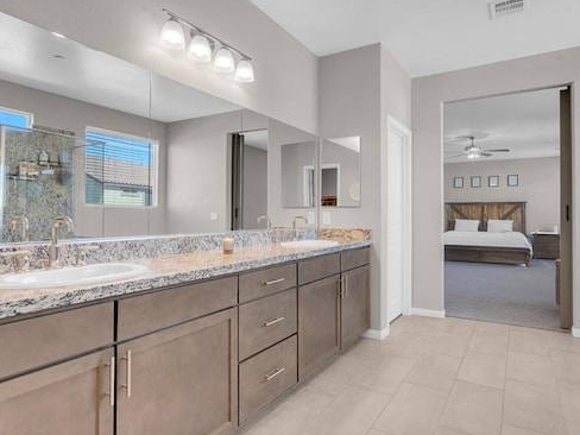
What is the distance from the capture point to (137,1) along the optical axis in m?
1.91

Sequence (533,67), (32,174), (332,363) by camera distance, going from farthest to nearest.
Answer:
(533,67)
(332,363)
(32,174)

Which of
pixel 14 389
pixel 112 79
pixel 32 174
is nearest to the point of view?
pixel 14 389

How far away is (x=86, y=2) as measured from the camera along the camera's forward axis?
5.56 feet

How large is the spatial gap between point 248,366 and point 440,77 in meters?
3.58

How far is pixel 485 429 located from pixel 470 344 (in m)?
1.29

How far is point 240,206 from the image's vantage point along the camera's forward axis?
2623 millimetres

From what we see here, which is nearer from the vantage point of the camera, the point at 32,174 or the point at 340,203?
the point at 32,174

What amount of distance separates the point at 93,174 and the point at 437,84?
3527mm

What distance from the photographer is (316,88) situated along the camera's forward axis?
3.47 meters

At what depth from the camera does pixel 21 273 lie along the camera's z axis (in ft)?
4.49

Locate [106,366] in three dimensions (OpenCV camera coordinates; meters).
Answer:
(-0.59, 0.48, 1.19)

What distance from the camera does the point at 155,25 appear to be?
78.7 inches

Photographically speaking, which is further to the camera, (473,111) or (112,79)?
(473,111)

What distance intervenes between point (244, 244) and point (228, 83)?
112 centimetres

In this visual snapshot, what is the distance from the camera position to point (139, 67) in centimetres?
193

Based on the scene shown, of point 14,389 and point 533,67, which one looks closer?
point 14,389

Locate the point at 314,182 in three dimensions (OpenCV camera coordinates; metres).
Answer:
(0.24, -0.33, 3.39)

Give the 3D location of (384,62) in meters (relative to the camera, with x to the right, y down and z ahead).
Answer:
(0.88, -1.43, 3.23)

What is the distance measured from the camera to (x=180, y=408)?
56.3 inches

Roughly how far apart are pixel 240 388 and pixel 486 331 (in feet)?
8.66

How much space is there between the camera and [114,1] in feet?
5.92

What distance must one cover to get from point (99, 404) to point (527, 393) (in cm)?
234
